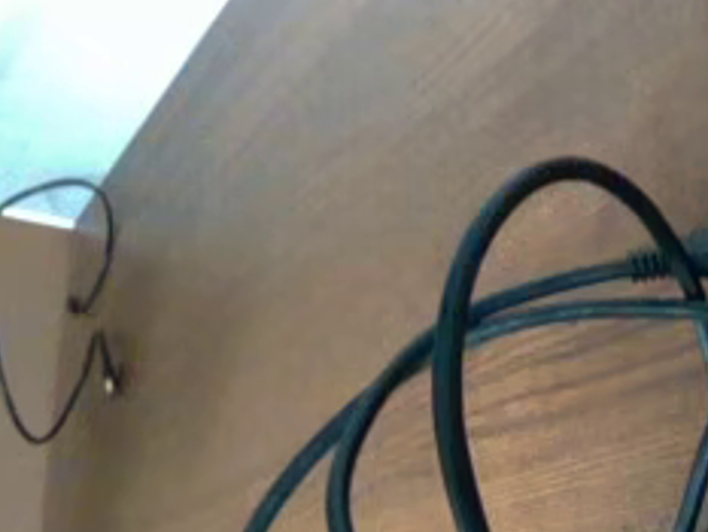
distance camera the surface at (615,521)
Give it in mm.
303 mm
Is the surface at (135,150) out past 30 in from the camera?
yes
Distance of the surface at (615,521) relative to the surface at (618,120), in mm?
140 mm
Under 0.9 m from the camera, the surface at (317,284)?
yes
